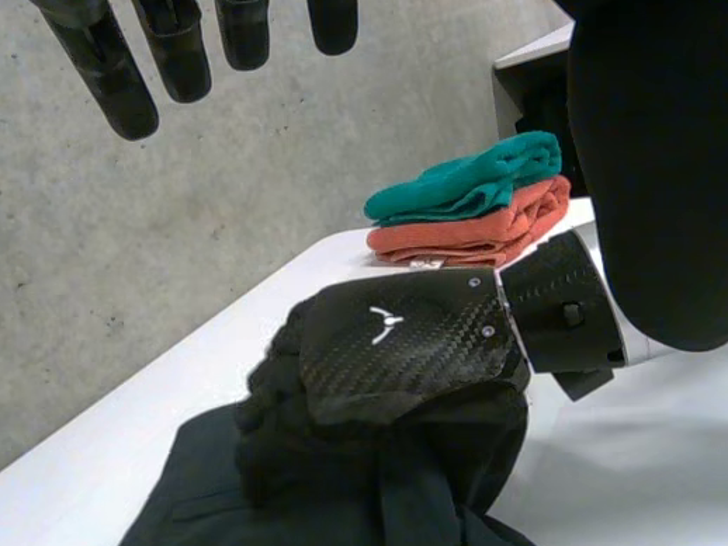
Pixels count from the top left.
Measured from the camera, the closer of the point at (449, 94) and the point at (359, 82) is the point at (359, 82).
